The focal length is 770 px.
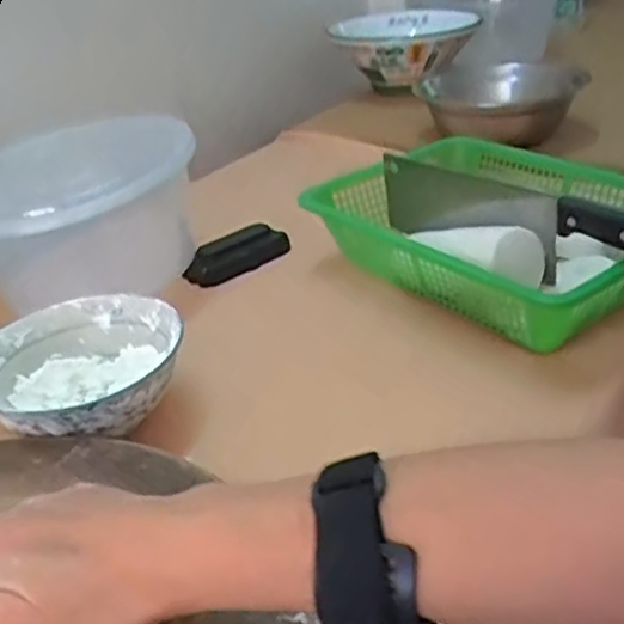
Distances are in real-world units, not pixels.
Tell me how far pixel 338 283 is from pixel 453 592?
44.9cm

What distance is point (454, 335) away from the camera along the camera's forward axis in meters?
0.60

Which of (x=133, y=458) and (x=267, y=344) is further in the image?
(x=267, y=344)

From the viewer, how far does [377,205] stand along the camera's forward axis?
2.397ft

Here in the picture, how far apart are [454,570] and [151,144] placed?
561mm

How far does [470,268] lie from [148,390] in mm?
243

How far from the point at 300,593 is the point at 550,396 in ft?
1.14

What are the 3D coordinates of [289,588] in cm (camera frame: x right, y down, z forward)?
(-0.8, 9.8, 26.9)

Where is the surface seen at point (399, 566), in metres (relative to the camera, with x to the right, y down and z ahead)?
(0.029, 0.085, 0.254)

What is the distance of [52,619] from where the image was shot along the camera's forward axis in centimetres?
27.9

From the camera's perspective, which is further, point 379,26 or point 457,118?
point 379,26

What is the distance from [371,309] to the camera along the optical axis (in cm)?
62.7

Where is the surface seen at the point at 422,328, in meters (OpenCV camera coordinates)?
(0.086, 0.013, 0.592)

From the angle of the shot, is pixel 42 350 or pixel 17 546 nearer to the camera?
pixel 17 546

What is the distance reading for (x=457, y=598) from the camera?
0.25 m

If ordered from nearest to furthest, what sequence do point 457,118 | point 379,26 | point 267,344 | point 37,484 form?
point 37,484 < point 267,344 < point 457,118 < point 379,26

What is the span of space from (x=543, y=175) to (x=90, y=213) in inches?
16.96

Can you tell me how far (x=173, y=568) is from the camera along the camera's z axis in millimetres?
278

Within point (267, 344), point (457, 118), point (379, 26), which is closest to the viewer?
point (267, 344)

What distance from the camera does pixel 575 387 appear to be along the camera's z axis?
1.879 feet

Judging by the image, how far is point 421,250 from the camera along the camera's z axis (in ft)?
1.97

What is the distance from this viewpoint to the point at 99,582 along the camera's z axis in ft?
0.92

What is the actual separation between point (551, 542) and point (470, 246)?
388 millimetres
